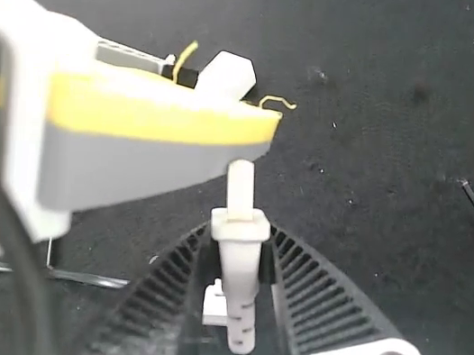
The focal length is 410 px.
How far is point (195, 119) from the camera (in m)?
0.085
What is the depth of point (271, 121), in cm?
11.5
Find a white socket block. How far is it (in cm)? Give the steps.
Position in the image: (228, 70)
Endpoints: (202, 69), (255, 82)
Span in the image = √((255 - 202)² + (82 - 69)²) = 55 px
Real span ≈ 4.0 cm
Depth = focal length · real span / span in the image = 410 · 4.0 / 55 = 29.8 cm
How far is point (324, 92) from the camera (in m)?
0.299
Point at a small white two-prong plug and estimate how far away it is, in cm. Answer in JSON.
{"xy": [237, 266], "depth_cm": 11.6}
